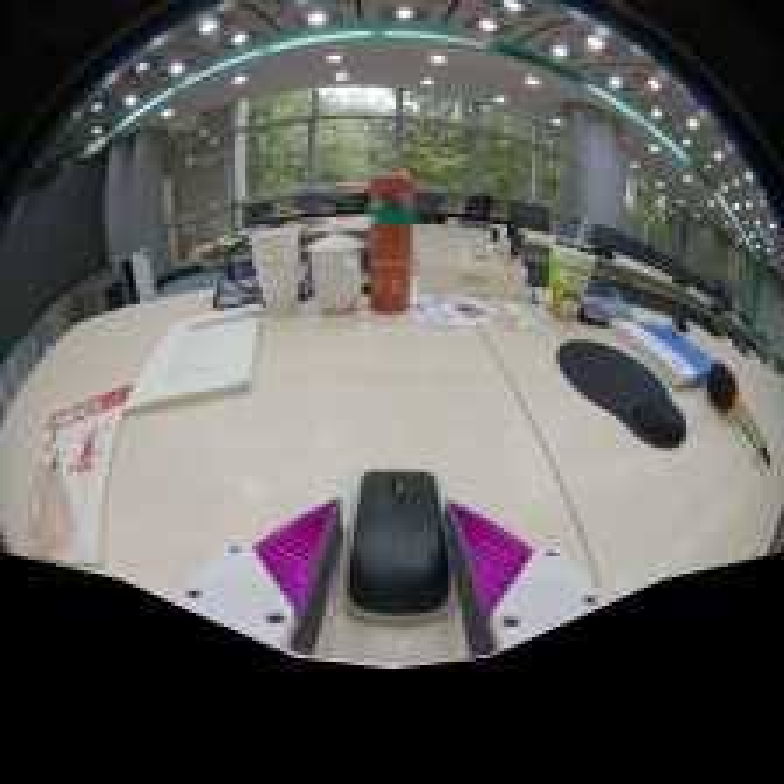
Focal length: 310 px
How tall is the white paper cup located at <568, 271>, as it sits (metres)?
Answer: About 0.132 metres.
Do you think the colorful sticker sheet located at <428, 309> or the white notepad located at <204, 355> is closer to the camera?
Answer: The white notepad.
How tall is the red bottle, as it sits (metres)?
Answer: About 0.207 metres.
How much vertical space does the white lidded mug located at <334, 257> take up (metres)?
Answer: About 0.113 metres.
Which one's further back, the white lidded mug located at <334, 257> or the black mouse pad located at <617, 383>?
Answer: The white lidded mug.
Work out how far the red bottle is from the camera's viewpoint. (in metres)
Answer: About 0.364 metres.
